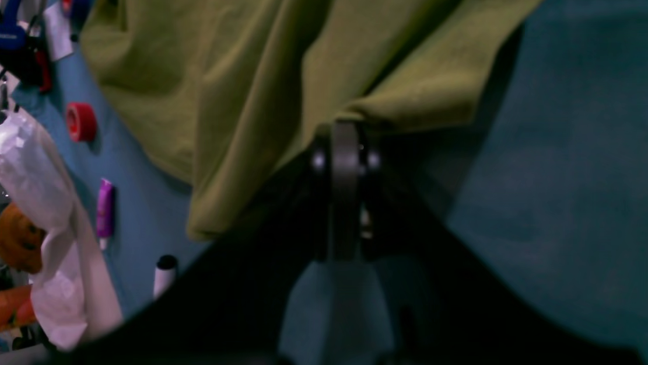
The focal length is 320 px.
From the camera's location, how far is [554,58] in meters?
0.11

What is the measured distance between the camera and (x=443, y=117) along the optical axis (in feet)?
0.36

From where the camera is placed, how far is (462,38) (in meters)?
0.11

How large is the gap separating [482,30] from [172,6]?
20.7 centimetres

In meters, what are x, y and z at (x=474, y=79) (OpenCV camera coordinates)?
(0.051, -0.035, 0.104)

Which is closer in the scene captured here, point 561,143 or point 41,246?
point 561,143

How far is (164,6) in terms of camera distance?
0.22m

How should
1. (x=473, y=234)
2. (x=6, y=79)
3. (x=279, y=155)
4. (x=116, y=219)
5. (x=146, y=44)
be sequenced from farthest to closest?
1. (x=6, y=79)
2. (x=116, y=219)
3. (x=146, y=44)
4. (x=279, y=155)
5. (x=473, y=234)

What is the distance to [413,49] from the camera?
0.392 feet

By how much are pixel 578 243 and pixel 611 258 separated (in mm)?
10

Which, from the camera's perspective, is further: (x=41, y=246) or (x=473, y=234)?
(x=41, y=246)

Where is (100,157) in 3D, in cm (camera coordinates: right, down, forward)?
(-26.6, -3.0, 39.4)

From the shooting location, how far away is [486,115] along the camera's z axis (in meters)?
0.12

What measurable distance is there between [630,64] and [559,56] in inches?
0.79

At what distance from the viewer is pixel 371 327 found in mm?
174

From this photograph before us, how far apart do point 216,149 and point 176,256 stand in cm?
17.0

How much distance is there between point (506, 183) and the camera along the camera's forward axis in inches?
4.79

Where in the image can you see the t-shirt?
[256,51]
